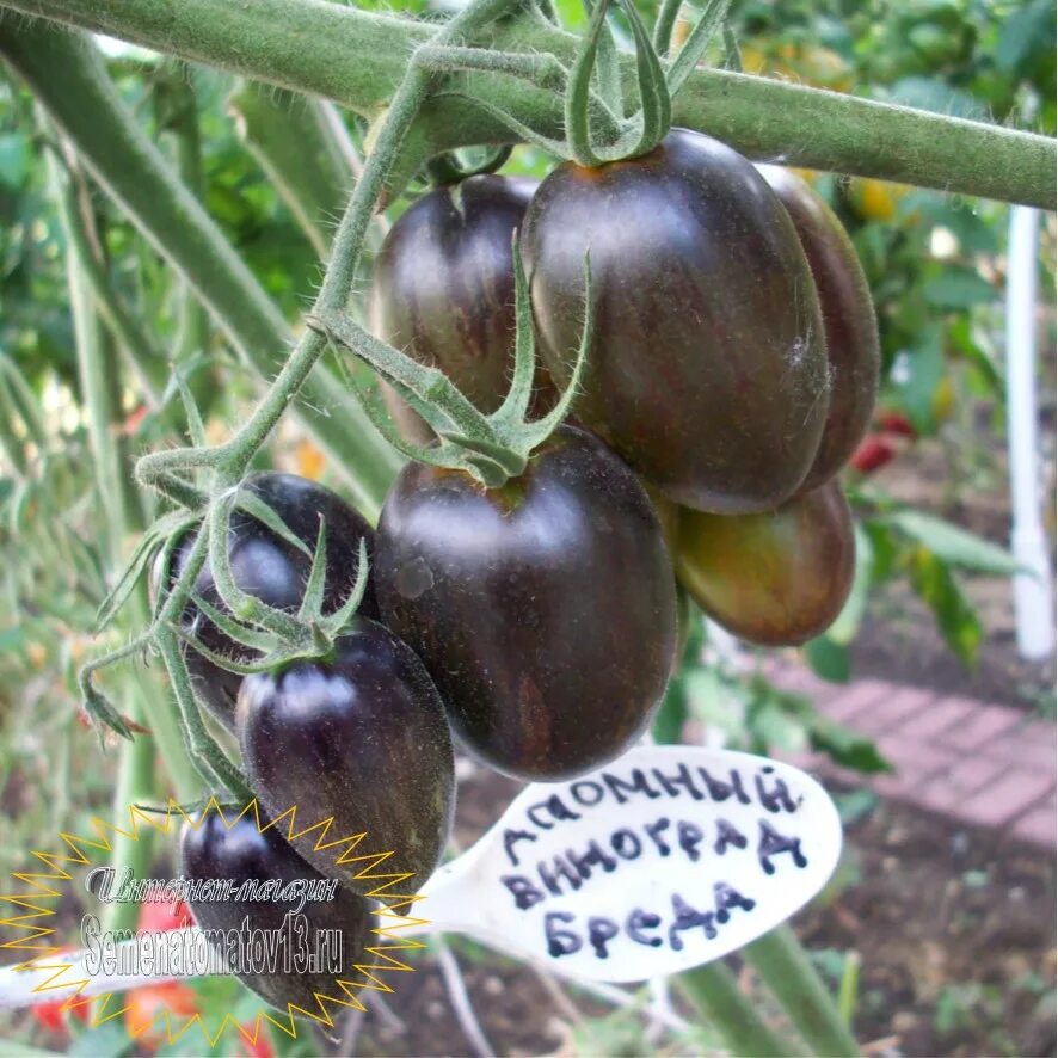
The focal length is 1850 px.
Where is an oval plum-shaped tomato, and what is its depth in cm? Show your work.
Pixel: (686, 319)
Opposite edges: (614, 165), (768, 509)
Size in the image = √((768 - 614)² + (509 - 165)²) = 377 px
Actual size ≈ 5.0 cm
Depth = focal length · actual size / size in the image = 1850 · 5.0 / 377 = 24.5 cm
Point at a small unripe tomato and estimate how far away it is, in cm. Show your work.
Pixel: (772, 567)
Opposite edges: (681, 582), (853, 553)
Size in the image = √((853 - 681)² + (582 - 553)²) = 174 px
Actual size ≈ 2.8 cm
Depth = focal length · actual size / size in the image = 1850 · 2.8 / 174 = 29.8 cm
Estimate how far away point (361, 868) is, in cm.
24.2
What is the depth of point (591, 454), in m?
0.246
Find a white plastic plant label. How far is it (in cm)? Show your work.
Pixel: (643, 865)
Opposite edges: (417, 911), (840, 822)
Size in the image = √((840 - 417)² + (911 - 822)²) = 432 px
Actual size ≈ 7.3 cm
Depth = focal length · actual size / size in the image = 1850 · 7.3 / 432 = 31.3 cm
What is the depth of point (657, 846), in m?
0.317
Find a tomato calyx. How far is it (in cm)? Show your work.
Pixel: (451, 410)
Opposite edges: (356, 383), (571, 403)
Size in the image = √((571 - 356)² + (403 - 383)²) = 216 px
Actual size ≈ 2.7 cm
Depth = focal length · actual size / size in the image = 1850 · 2.7 / 216 = 23.1 cm
